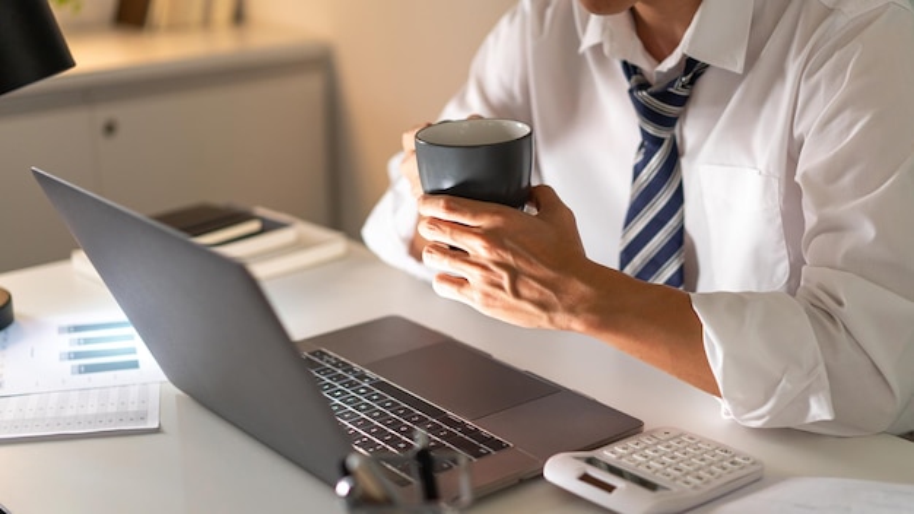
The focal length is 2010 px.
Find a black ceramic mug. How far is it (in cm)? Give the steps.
Pixel: (476, 159)
Endpoints: (416, 154), (532, 165)
Size in the image = √((532 - 416)² + (165 - 154)²) = 117 px
True size ≈ 7.9 cm
Depth = focal length · true size / size in the image = 2010 · 7.9 / 117 = 135.7 cm
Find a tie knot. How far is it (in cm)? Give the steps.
Pixel: (662, 98)
Endpoints: (640, 120), (697, 60)
Size in the image = √((697 - 640)² + (120 - 60)²) = 83 px
True size ≈ 6.8 cm
Depth = focal length · true size / size in the image = 2010 · 6.8 / 83 = 164.7 cm
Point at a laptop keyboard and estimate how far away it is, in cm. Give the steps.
Pixel: (393, 413)
Endpoints: (305, 361), (491, 454)
Size in the image = √((491 - 305)² + (454 - 361)²) = 208 px
True size ≈ 14.4 cm
Depth = focal length · true size / size in the image = 2010 · 14.4 / 208 = 139.2 cm
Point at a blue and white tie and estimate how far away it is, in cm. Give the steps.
Pixel: (657, 180)
Endpoints: (651, 279), (689, 57)
Size in the image = √((689 - 651)² + (279 - 57)²) = 225 px
True size ≈ 18.8 cm
Depth = focal length · true size / size in the image = 2010 · 18.8 / 225 = 167.9 cm
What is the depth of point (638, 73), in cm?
170.8
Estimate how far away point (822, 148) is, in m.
1.49
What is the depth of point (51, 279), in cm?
175.6
